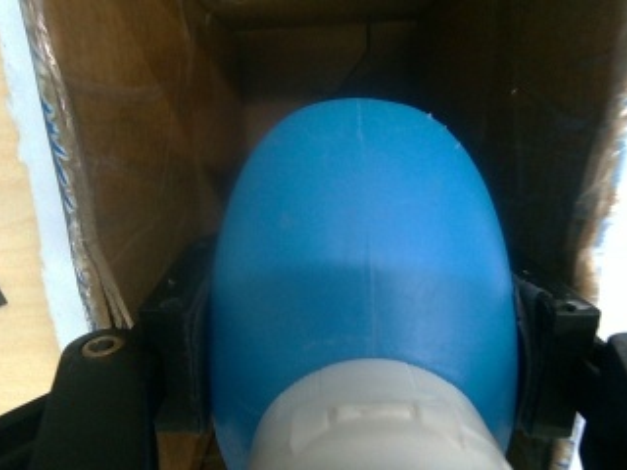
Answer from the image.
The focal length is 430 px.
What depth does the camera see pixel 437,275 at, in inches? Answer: 2.8
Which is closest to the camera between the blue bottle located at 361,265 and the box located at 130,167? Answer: blue bottle
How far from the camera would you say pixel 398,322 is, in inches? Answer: 2.7
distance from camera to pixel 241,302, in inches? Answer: 2.9
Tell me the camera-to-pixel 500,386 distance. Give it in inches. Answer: 2.9
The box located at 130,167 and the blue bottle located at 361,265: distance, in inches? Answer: 2.4
